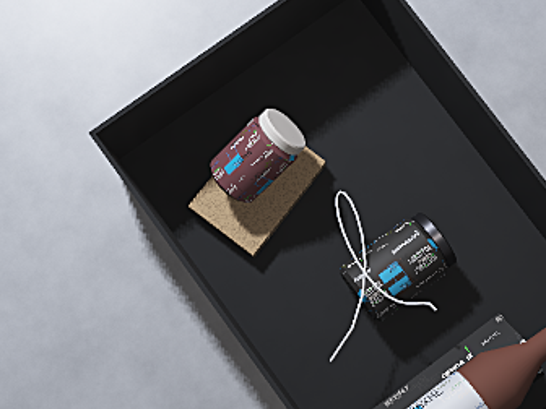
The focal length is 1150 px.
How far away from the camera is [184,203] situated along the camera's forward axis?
4.986 ft

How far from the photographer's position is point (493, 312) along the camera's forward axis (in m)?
1.48

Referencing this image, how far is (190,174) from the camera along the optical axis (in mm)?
1525

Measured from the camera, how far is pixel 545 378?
1.47m

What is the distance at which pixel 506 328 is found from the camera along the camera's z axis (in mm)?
1413

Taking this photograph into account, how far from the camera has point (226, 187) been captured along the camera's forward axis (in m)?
1.42

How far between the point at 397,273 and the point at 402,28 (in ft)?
1.02

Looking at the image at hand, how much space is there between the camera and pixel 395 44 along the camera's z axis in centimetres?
153.6

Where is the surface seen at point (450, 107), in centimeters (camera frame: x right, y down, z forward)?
(23.2, -12.6, 149.0)

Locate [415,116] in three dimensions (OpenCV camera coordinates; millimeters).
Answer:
(190, -118, 1524)

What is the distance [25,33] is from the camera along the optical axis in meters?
1.56

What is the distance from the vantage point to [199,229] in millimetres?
1514

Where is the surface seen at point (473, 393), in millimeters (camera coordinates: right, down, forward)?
(228, 216, 1303)
